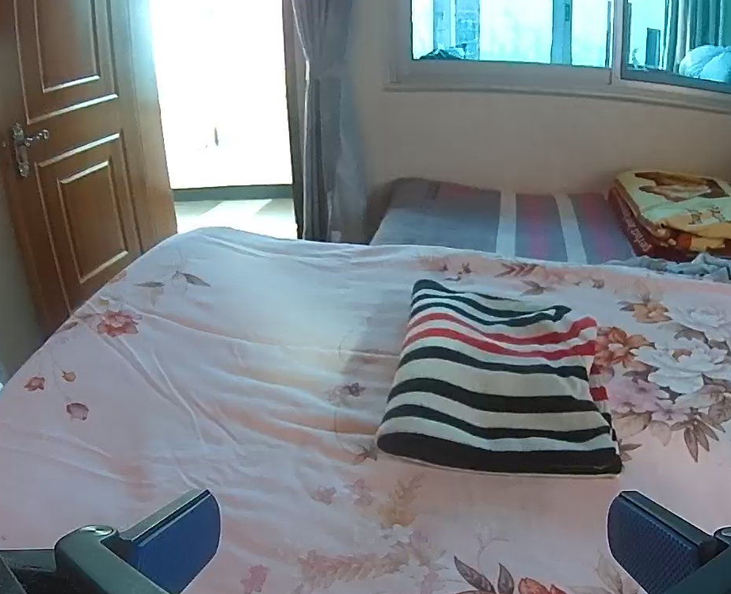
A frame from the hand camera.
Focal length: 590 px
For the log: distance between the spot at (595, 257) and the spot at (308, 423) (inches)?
50.5 inches
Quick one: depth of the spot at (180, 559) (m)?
0.114 metres
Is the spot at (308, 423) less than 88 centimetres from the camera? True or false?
true
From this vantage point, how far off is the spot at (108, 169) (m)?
2.342 metres
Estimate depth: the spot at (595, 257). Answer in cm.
161.4 centimetres
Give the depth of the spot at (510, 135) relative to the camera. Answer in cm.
217.6 centimetres
